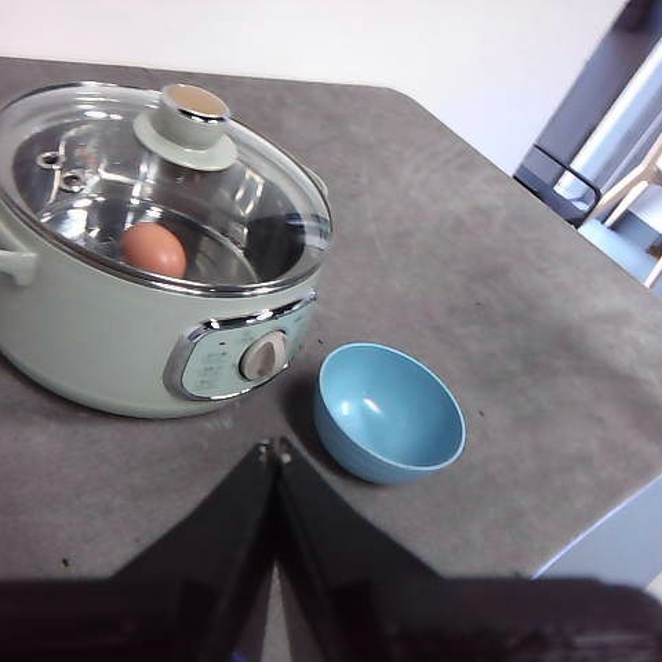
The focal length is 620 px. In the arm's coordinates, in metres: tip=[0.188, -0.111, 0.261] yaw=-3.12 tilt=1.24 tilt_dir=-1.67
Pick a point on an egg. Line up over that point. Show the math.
Egg: pixel (153, 251)
Spot straight below the gripper: below the image
Offset right in the image ≈ -0.036 m
Offset up in the image ≈ 0.302 m
Image right, in the arm's axes = (cos(yaw), sin(yaw)) = (cos(-3.12), sin(-3.12)) = (-1.000, -0.022)
Image up, in the arm's axes = (-sin(yaw), cos(yaw)) = (0.022, -1.000)
Move = offset right * image right + offset up * image up = -0.036 * (-1.000, -0.022) + 0.302 * (0.022, -1.000) = (0.043, -0.301) m
Target = tip + move = (0.188, -0.111) + (0.043, -0.301) = (0.231, -0.412) m
Distance to move = sqrt(0.043^2 + (-0.301)^2) = 0.304 m
Lined up before the move (within 0.02 m)? 0.304 >= 0.02, so no
